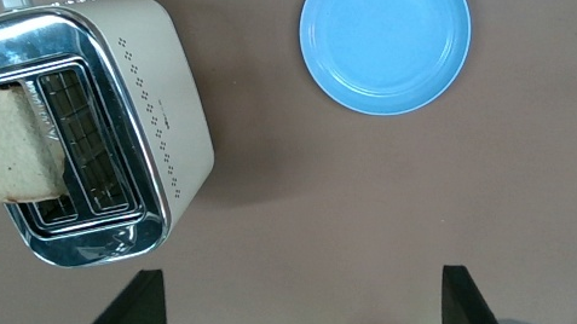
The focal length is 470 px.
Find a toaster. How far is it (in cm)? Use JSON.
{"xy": [99, 65], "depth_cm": 40.1}
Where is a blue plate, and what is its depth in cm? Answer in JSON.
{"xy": [385, 19], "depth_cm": 55.7}
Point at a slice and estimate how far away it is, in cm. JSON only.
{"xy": [3, 162], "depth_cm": 39.3}
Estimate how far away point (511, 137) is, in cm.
60.4
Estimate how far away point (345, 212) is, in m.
0.64
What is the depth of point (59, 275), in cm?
67.8
